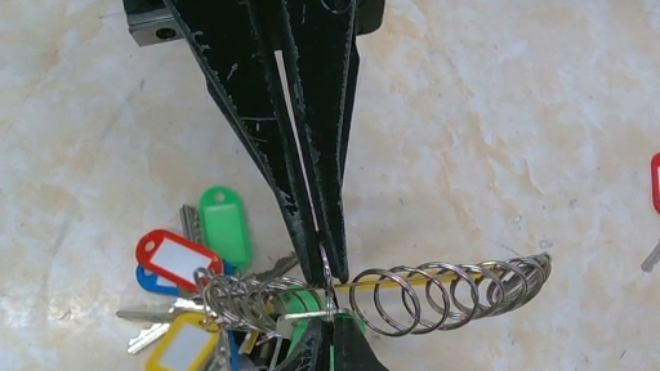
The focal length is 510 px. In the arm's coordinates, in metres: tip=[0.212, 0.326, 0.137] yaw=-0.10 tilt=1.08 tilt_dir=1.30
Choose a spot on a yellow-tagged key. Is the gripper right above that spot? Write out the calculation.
Yellow-tagged key: at (190, 340)
Where the gripper would land: (268, 338)
Offset right in the picture ~ -0.037 m
Offset up in the picture ~ -0.001 m
Picture right, in the arm's axes = (cos(yaw), sin(yaw)) = (cos(-0.10), sin(-0.10)) = (0.995, -0.100)
Picture up, in the arm's axes = (-sin(yaw), cos(yaw)) = (0.100, 0.995)
Move = offset right * picture right + offset up * picture up = -0.037 * (0.995, -0.100) + (-0.001) * (0.100, 0.995) = (-0.037, 0.003) m
Goal = tip + move = (0.212, 0.326) + (-0.037, 0.003) = (0.175, 0.329) m
Distance to move = sqrt((-0.037)**2 + 0.003**2) = 0.037 m
Lined up (within 0.02 m)? 0.037 >= 0.02, so no
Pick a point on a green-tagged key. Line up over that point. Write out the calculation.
Green-tagged key: at (224, 229)
Where the gripper would land: (268, 338)
Offset right in the picture ~ -0.024 m
Offset up in the picture ~ 0.056 m
Picture right, in the arm's axes = (cos(yaw), sin(yaw)) = (cos(-0.10), sin(-0.10)) = (0.995, -0.100)
Picture up, in the arm's axes = (-sin(yaw), cos(yaw)) = (0.100, 0.995)
Move = offset right * picture right + offset up * picture up = -0.024 * (0.995, -0.100) + 0.056 * (0.100, 0.995) = (-0.018, 0.058) m
Goal = tip + move = (0.212, 0.326) + (-0.018, 0.058) = (0.194, 0.384) m
Distance to move = sqrt((-0.018)**2 + 0.058**2) = 0.061 m
Lined up before moving (within 0.02 m)? 0.061 >= 0.02, so no
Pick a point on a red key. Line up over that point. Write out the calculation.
Red key: at (164, 253)
Where the gripper would land: (268, 338)
Offset right in the picture ~ -0.052 m
Offset up in the picture ~ 0.041 m
Picture right, in the arm's axes = (cos(yaw), sin(yaw)) = (cos(-0.10), sin(-0.10)) = (0.995, -0.100)
Picture up, in the arm's axes = (-sin(yaw), cos(yaw)) = (0.100, 0.995)
Move = offset right * picture right + offset up * picture up = -0.052 * (0.995, -0.100) + 0.041 * (0.100, 0.995) = (-0.048, 0.046) m
Goal = tip + move = (0.212, 0.326) + (-0.048, 0.046) = (0.164, 0.372) m
Distance to move = sqrt((-0.048)**2 + 0.046**2) = 0.066 m
Lined up before moving (within 0.02 m)? 0.066 >= 0.02, so no
